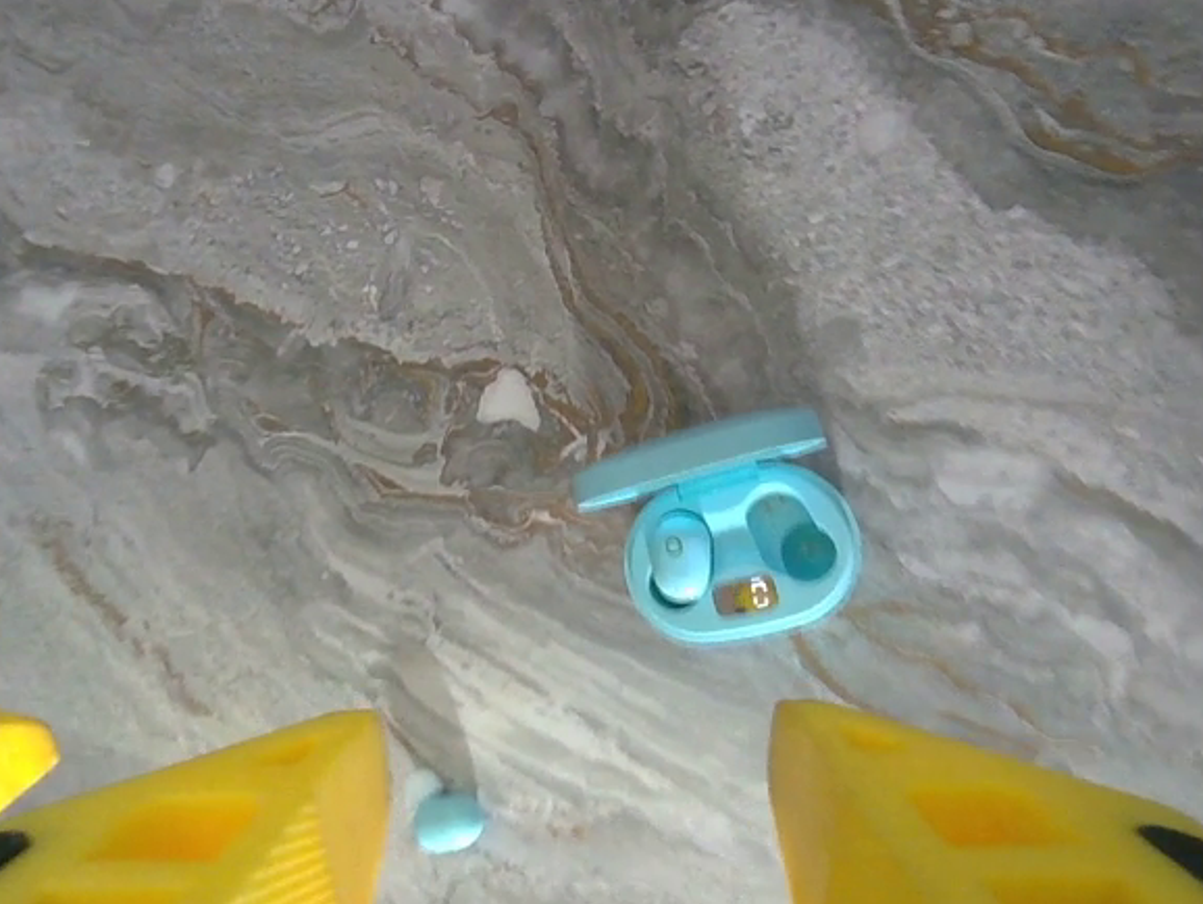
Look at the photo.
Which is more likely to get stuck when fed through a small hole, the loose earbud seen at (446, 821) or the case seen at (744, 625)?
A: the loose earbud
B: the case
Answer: B
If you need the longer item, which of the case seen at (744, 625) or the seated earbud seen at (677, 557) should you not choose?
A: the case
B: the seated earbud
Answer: B
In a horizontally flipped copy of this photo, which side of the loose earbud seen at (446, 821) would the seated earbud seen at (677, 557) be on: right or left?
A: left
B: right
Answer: A
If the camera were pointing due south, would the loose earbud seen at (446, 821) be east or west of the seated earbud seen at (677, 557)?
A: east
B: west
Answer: A
